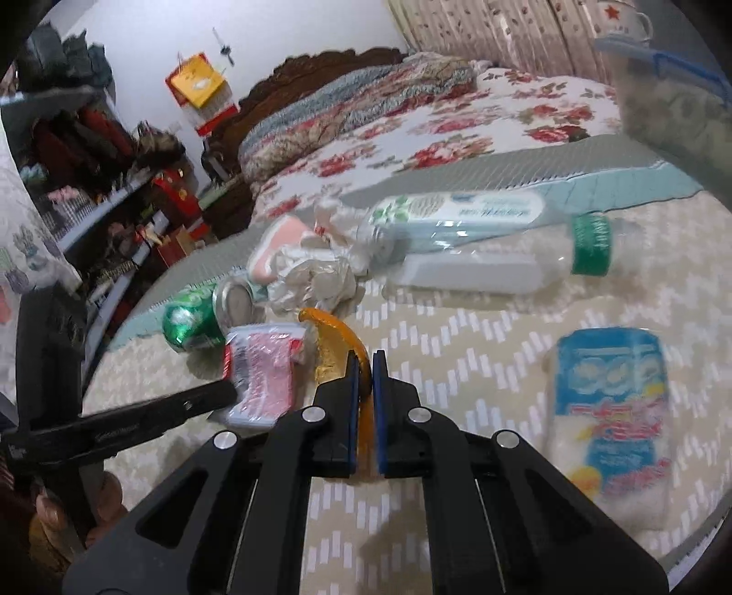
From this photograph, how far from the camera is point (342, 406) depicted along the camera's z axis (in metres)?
0.08

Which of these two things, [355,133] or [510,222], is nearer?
[510,222]

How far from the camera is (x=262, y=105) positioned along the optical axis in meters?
1.73

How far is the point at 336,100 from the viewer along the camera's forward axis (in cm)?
157.7

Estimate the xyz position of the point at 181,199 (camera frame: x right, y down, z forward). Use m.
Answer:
(-1.335, -0.684, 1.661)

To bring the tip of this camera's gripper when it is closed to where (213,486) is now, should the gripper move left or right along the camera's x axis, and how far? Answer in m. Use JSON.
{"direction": "left", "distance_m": 0.036}

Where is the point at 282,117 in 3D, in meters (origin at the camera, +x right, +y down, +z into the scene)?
(-0.568, -1.207, 1.606)

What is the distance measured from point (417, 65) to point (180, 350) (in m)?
1.88

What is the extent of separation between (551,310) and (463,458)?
5.71 inches

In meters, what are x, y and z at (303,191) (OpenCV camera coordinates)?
(-0.185, -0.308, 0.801)

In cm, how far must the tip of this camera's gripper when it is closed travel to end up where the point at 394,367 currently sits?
5.4

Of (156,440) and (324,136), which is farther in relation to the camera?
(324,136)

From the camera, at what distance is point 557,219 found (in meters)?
0.14

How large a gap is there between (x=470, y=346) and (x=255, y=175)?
1370 millimetres

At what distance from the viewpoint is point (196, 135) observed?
5.640ft

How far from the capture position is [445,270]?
0.687 feet

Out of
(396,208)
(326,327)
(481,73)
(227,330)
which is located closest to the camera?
(326,327)

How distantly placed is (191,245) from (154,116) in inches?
50.35

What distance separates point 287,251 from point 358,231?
0.211 feet

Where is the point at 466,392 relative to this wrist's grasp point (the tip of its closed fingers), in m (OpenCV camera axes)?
(0.057, 0.020, 0.019)

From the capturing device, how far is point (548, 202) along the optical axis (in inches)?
9.48

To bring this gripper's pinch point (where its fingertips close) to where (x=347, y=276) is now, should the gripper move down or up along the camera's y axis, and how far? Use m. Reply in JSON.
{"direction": "up", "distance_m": 0.051}

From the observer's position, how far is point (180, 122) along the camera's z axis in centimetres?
159.6

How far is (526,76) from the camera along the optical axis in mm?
916

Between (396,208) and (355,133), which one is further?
(355,133)

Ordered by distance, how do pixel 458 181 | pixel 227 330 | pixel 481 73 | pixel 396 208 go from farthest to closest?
pixel 481 73 → pixel 458 181 → pixel 227 330 → pixel 396 208

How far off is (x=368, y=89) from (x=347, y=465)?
1966mm
